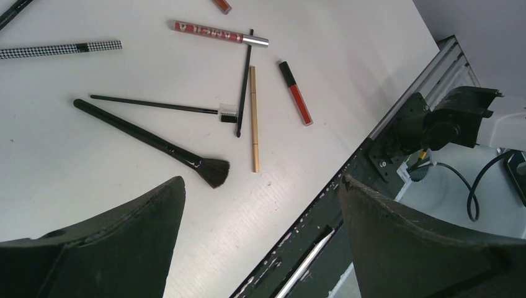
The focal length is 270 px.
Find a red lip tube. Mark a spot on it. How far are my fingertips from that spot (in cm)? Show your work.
Where the fingertips would meet: at (261, 182), depth ≈ 14.9 cm
Red lip tube: at (283, 66), depth ≈ 40.5 cm
Forward = object depth - fingertip depth = 40.5 - 14.9 = 25.6 cm
Right of the fingertips ≈ 3.1 cm
Down from the fingertips ≈ -14.4 cm
Straight-line distance = √(forward² + right² + down²) = √(25.6² + 3.1² + (-14.4)²) = 29.5 cm
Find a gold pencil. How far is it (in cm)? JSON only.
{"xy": [252, 68], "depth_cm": 38.7}
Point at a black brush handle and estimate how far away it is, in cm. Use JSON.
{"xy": [183, 155], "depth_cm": 33.1}
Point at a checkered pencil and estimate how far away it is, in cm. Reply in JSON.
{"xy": [105, 46], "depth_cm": 30.8}
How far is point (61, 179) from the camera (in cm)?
28.3
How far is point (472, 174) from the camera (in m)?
0.602
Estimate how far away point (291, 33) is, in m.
0.427
